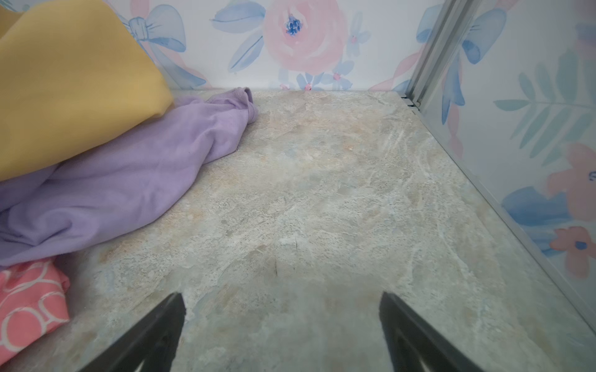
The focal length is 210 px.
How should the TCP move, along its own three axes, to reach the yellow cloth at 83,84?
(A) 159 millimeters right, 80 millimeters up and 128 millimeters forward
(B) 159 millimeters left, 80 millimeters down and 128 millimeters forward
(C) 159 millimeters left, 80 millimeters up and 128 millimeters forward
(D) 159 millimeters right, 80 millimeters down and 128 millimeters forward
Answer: C
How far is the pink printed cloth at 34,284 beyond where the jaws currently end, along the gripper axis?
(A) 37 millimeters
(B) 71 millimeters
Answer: A
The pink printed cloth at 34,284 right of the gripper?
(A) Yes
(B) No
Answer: B
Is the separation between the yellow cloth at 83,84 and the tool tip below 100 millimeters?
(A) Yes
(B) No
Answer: B
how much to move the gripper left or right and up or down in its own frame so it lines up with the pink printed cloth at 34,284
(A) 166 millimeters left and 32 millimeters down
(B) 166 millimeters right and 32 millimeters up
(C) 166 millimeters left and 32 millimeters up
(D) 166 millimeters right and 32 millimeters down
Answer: A
